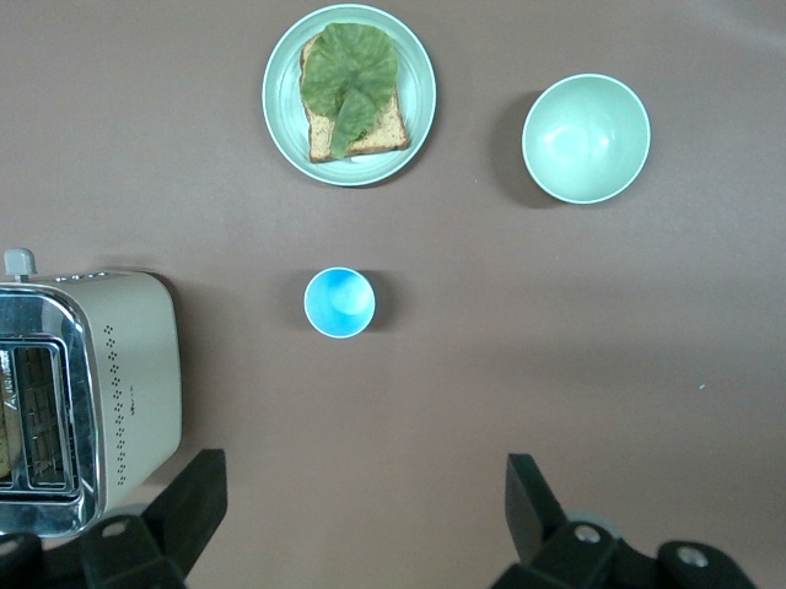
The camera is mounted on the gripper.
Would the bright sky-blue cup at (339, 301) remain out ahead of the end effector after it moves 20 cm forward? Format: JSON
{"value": true}
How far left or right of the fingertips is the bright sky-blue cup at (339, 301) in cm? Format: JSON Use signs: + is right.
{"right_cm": -6.1}
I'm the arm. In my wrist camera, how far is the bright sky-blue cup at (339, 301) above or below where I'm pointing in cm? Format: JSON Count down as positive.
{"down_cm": -2.3}
